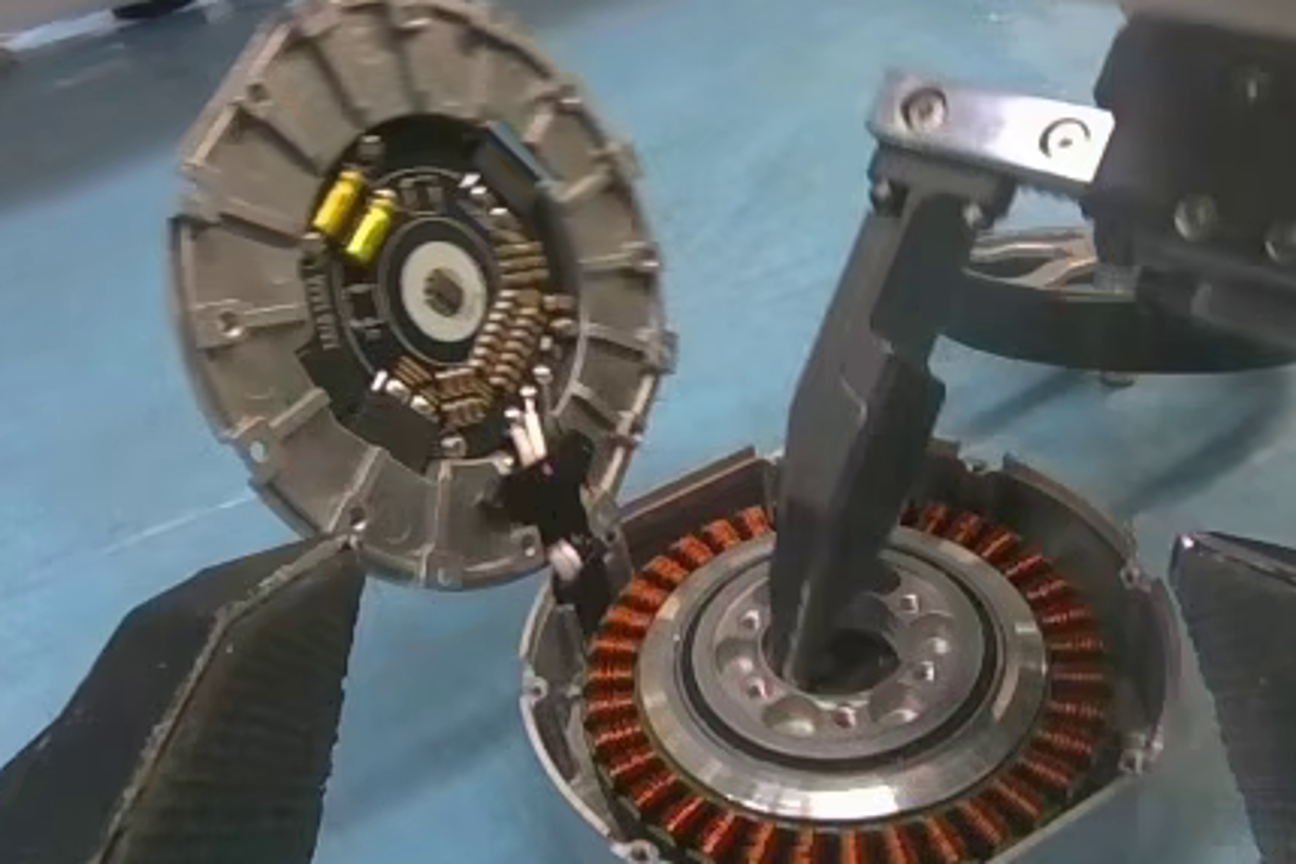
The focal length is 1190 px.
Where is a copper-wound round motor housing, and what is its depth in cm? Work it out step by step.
Pixel: (868, 838)
Edges: (534, 743), (1168, 714)
Apparent span = √((1168 - 534)² + (743 - 714)²) = 635 px
Actual span ≈ 8.8 cm
Distance from the camera = focal length × actual span / apparent span = 1190 × 8.8 / 635 = 16.5 cm
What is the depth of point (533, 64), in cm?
19.1
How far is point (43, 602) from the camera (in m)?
0.262
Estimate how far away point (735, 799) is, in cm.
15.8
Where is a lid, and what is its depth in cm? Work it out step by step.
Pixel: (412, 255)
Edges: (231, 78), (606, 500)
Apparent span = √((606 - 231)² + (500 - 78)²) = 565 px
Actual span ≈ 8.6 cm
Distance from the camera = focal length × actual span / apparent span = 1190 × 8.6 / 565 = 18.1 cm
